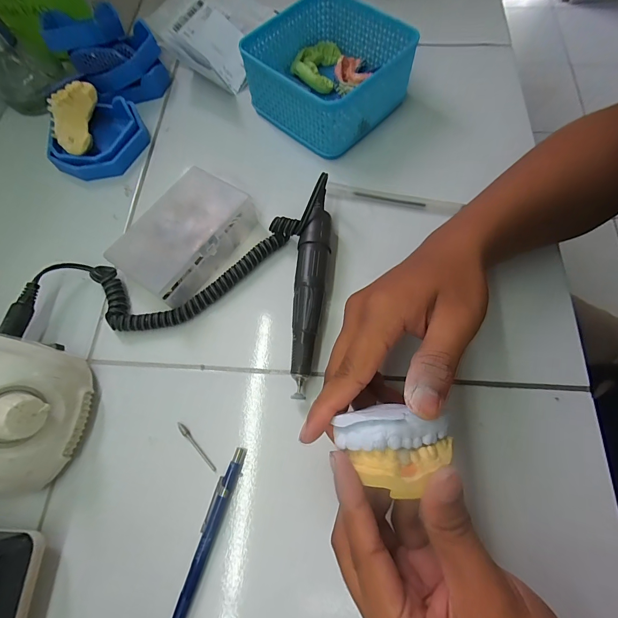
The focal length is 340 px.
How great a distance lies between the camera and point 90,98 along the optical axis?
33.1 cm

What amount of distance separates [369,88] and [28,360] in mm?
350

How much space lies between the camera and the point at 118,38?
382mm

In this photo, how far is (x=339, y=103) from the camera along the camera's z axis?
0.973 ft

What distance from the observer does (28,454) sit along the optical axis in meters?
0.222

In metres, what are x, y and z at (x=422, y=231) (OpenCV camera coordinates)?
(0.105, -0.072, 0.317)

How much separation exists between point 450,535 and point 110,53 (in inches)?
19.39

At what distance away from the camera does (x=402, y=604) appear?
14.6 cm

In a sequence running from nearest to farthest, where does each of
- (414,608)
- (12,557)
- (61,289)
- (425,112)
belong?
1. (414,608)
2. (12,557)
3. (61,289)
4. (425,112)

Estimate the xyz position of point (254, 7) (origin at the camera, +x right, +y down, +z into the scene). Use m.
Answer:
(-0.065, -0.360, 0.415)

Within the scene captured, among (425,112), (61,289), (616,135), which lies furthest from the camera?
(425,112)

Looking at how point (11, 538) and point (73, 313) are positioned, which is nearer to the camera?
point (11, 538)

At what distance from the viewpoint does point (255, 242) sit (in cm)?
33.0

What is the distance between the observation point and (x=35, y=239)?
0.362 meters

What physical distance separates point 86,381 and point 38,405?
0.044m

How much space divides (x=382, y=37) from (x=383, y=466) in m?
0.401

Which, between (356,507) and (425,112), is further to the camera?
(425,112)

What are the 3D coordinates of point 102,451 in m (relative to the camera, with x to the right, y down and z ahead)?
(-0.163, 0.113, 0.268)

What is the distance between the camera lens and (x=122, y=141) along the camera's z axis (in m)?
0.347

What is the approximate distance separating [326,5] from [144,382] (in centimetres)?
42.2

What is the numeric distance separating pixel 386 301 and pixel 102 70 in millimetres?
390

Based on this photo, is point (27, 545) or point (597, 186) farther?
point (597, 186)

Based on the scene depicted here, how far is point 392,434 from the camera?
0.552 feet
